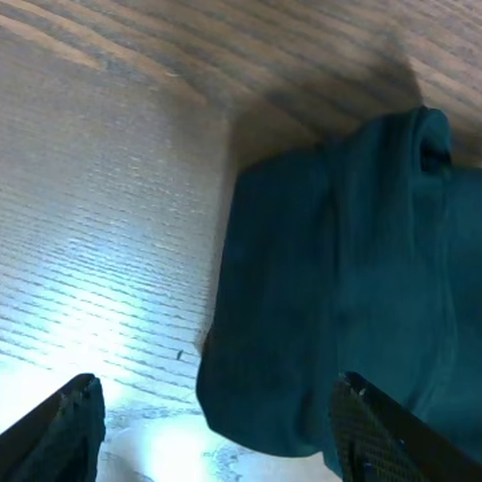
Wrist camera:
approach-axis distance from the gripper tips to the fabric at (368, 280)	4.1 in.
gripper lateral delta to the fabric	Right by 2.8 in.
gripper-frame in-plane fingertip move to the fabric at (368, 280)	Right by 2.8 in, then down by 1.3 in.
